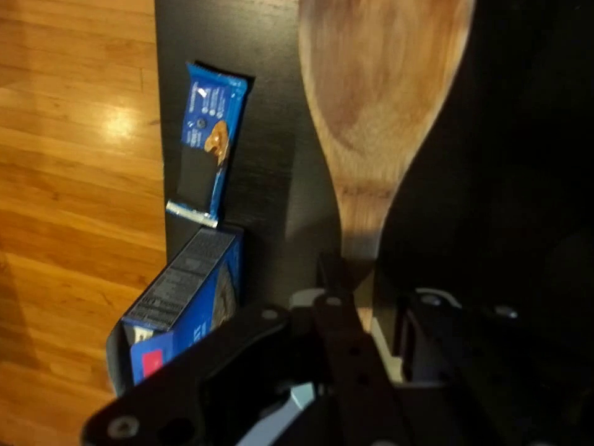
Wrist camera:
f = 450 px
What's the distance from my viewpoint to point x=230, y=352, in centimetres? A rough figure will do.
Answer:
10cm.
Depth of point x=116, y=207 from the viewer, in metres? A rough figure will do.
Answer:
The camera is 1.33m from point x=116, y=207.
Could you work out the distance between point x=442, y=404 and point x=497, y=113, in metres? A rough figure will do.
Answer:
It's about 0.28m.
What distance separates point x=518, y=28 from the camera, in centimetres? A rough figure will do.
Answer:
29cm.
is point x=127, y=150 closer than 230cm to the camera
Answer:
Yep.
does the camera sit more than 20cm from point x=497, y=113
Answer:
Yep.
